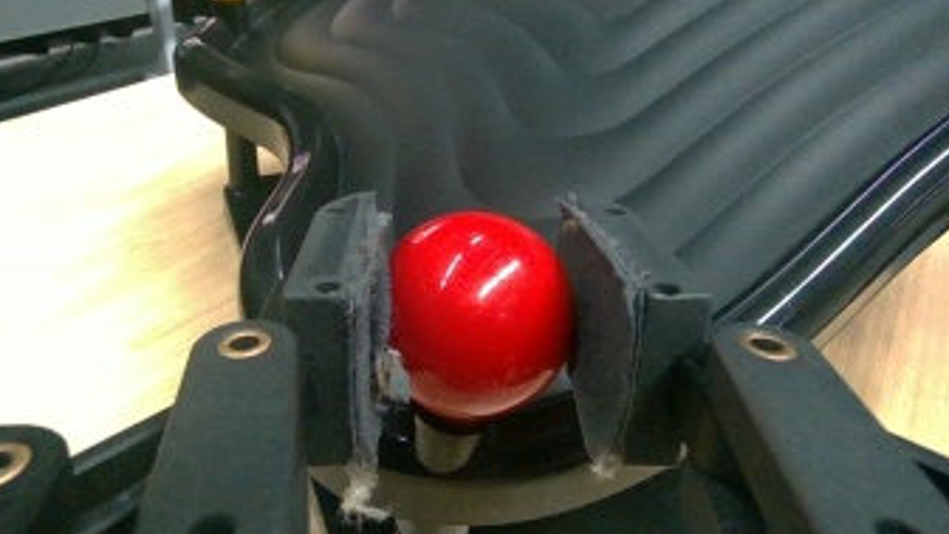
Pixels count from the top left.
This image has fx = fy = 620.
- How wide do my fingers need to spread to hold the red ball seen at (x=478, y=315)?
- About 2.7 cm.
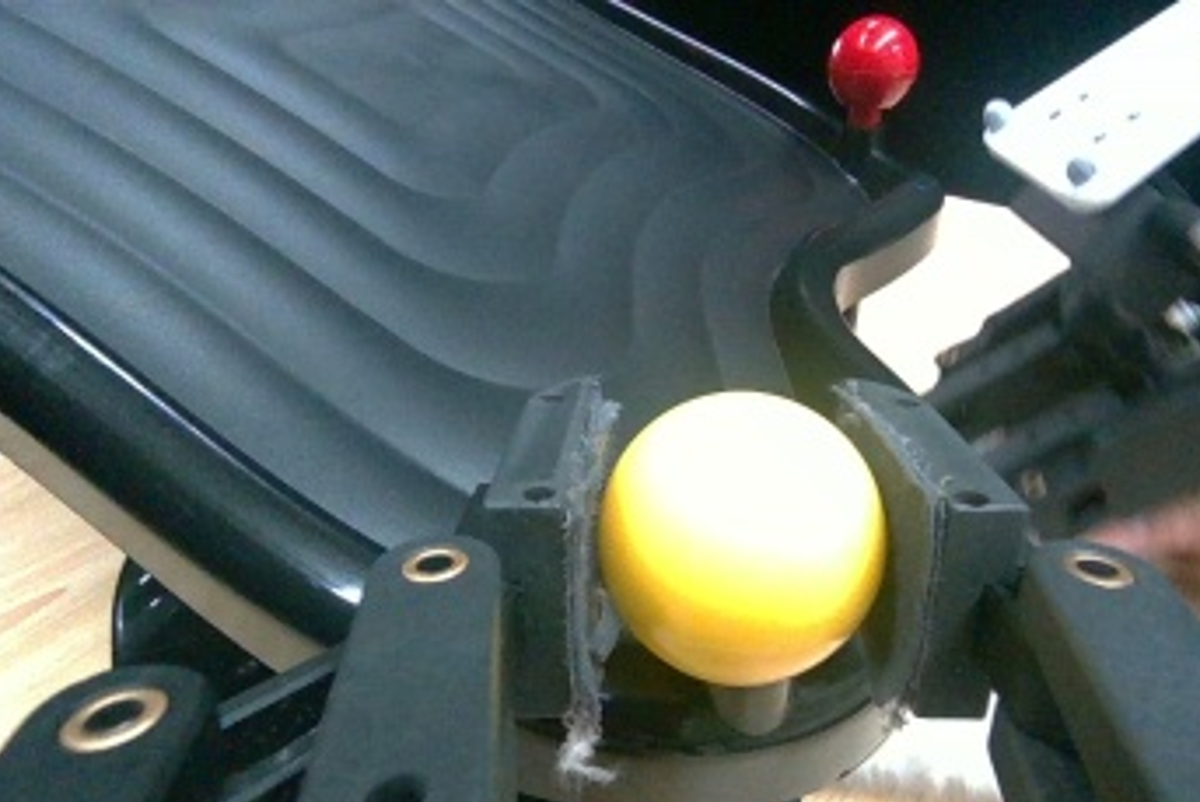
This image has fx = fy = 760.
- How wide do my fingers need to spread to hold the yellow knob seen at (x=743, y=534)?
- About 3.2 cm.
